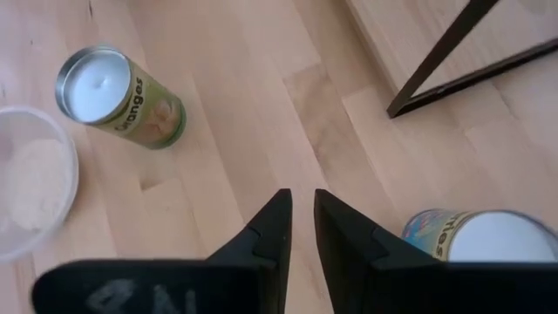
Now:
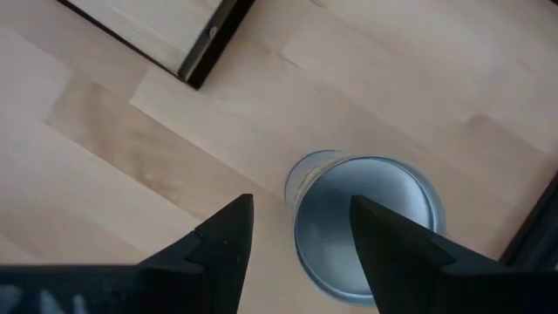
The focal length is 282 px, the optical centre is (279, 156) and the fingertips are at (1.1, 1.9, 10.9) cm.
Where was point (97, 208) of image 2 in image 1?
[275, 147]
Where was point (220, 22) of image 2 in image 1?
[445, 87]
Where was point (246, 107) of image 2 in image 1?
[416, 149]
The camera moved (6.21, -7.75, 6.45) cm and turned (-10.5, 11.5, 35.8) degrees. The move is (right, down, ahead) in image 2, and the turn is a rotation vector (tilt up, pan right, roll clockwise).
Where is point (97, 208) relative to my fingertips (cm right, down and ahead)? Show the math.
Match in image 1: (275, 147)
Lens distortion: small
With the camera's turn undone = (275, 147) rotated by (10.5, -11.5, -35.8) degrees = (199, 119)
Shift in x = 199 − 97 = 102 px
Pixels from centre = 199 − 279 = -80 px
Depth = (focal length × move right − pixels from centre × move ahead) / shift = (282 × 6.21 − (-80) × 6.45) / 102 = (1751.22 − (-516)) / 102 = 2267.22 / 102 = 22.2 cm
Right of the camera ≈ -14.5 cm
Down from the camera ≈ 4.1 cm
Offset = (right, down, depth) − fingertips = (-14.5, 4.1, 22.2) − (1.1, 1.9, 10.9) = (-15.6, 2.2, 11.3) cm
Between the fingers? no
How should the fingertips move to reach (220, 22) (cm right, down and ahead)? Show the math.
Match in image 1: (445, 87)
Lens distortion: small
With the camera's turn undone = (445, 87) rotated by (10.5, -11.5, -35.8) degrees = (305, -31)
Shift in x = 305 − 220 = 85 px
Pixels from centre = 305 − 279 = 26 px
Depth = (focal length × move right − pixels from centre × move ahead) / shift = (282 × 6.21 − 26 × 6.45) / 85 = (1751.22 − 167.7) / 85 = 1583.52 / 85 = 18.6 cm
Right of the camera = (x − centre x) × depth / focal length = (220 − 279) × 18.6 / 282 = -3.9 cm
Down from the camera = (y − centre y) × depth / focal length = (22 − 156) × 18.6 / 282 = -8.8 cm
Offset = (right, down, depth) − fingertips = (-3.9, -8.8, 18.6) − (1.1, 1.9, 10.9) = (-5.0, -10.7, 7.7) cm
Between the fingers? no
